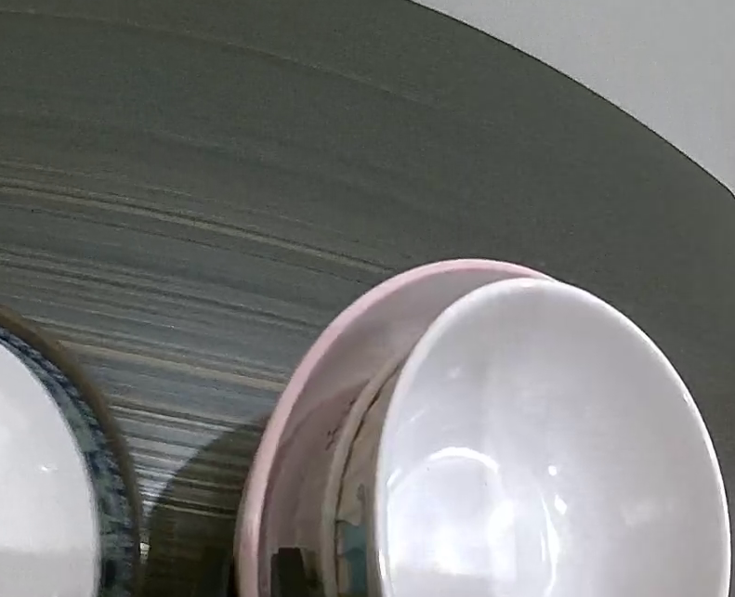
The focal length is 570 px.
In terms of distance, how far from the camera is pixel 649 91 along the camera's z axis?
0.516 metres

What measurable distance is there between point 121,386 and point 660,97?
1.867ft

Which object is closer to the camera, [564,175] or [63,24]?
[63,24]

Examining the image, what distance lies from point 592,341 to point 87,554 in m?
0.170

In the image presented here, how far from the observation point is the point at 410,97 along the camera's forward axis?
37.7 cm

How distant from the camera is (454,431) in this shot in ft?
0.491

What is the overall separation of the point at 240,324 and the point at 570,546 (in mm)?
165

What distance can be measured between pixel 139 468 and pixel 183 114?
19.2 cm

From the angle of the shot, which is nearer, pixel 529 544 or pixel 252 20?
pixel 529 544

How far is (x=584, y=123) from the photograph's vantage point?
1.557 ft

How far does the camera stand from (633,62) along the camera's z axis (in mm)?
490

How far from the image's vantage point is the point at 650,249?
42.9cm

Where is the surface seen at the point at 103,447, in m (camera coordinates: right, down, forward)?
(-0.092, 0.051, 0.180)

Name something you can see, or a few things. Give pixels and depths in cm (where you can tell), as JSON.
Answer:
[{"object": "worktop", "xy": [169, 160], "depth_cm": 27.6}, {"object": "pink plate", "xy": [310, 419]}]

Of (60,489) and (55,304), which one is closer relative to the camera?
(60,489)

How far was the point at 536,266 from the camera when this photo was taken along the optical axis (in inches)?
13.79

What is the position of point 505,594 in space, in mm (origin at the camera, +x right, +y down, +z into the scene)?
(43, 82, 147)

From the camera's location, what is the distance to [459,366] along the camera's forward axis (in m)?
0.139
